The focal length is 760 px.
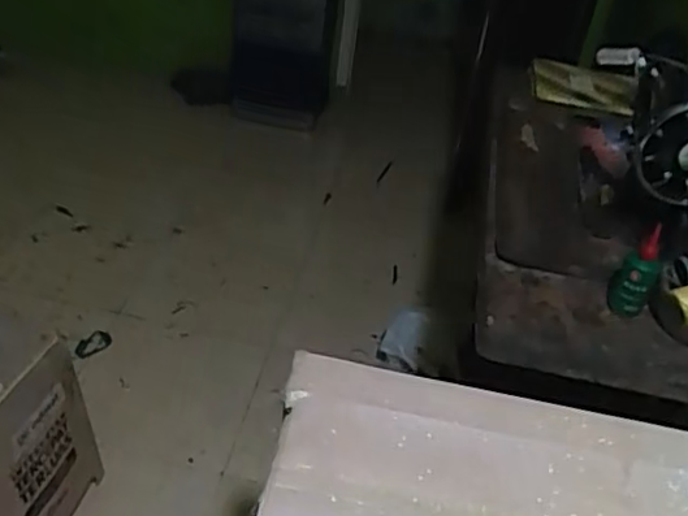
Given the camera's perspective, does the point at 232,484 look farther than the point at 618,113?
Yes

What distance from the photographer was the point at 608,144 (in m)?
1.29

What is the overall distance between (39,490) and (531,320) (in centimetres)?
89.1

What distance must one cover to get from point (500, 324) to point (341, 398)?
0.25 metres

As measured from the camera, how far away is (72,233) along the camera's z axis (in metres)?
2.34

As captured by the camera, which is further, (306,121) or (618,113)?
(306,121)

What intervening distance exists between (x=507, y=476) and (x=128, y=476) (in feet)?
3.59

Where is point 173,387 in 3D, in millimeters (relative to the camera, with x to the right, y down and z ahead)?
(-407, 311, 1807)

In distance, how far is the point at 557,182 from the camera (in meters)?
1.11

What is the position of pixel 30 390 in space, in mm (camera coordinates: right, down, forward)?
(-524, 222, 1255)

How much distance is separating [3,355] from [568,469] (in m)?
0.96

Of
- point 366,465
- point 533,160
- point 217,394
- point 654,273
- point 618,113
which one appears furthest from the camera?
point 217,394

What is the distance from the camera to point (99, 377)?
1.76m

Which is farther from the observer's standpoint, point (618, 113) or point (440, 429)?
point (618, 113)

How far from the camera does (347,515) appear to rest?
660mm

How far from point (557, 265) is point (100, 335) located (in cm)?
125.2

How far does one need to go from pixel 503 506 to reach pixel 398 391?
0.502ft

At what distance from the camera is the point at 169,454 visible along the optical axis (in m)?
1.65

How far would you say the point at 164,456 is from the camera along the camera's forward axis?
164.3cm

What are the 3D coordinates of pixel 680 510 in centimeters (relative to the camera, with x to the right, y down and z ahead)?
(30.6, 23.0, 70.5)

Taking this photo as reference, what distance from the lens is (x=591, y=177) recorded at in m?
1.19

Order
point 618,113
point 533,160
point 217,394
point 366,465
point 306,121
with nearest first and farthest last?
point 366,465 → point 533,160 → point 618,113 → point 217,394 → point 306,121

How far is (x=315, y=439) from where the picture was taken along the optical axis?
73.3cm
